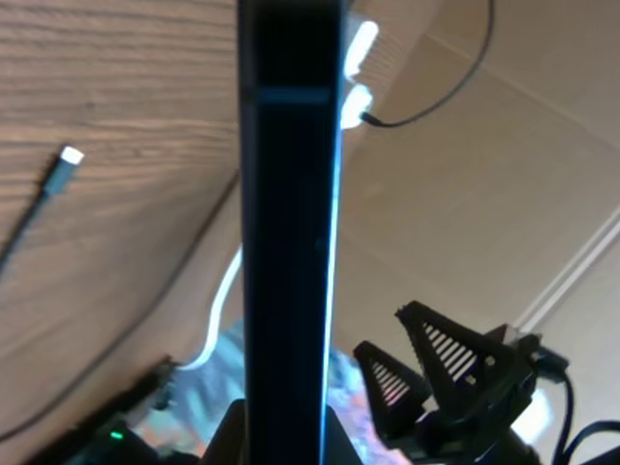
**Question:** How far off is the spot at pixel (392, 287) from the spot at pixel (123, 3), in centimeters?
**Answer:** Just about 81.1 cm.

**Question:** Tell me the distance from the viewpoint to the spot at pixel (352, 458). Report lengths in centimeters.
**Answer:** It's about 6.9 cm away.

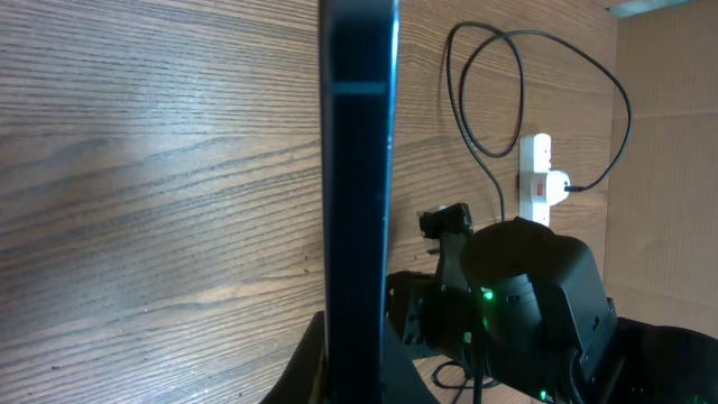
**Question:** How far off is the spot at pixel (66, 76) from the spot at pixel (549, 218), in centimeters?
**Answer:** Just about 62.8 cm.

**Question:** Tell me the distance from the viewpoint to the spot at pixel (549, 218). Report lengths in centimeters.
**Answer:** It's about 59.8 cm away.

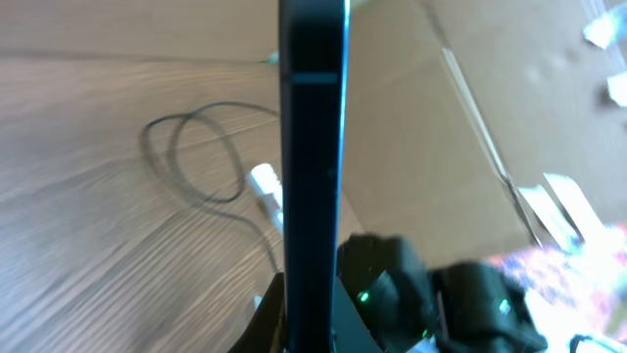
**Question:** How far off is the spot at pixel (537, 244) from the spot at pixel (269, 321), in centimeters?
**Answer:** Just about 103.8 cm.

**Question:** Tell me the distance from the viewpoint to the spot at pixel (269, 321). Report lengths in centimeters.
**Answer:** It's about 6.5 cm away.

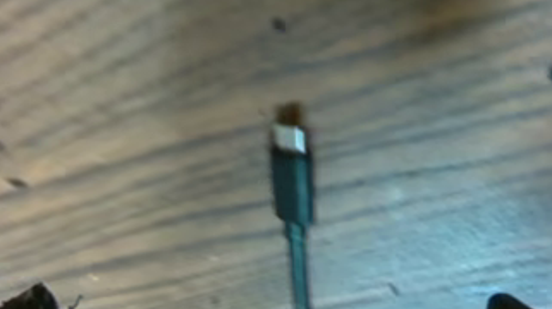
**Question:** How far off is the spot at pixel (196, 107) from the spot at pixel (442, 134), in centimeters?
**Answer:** Just about 6.5 cm.

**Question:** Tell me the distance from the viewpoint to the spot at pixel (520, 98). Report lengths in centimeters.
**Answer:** It's about 13.5 cm away.

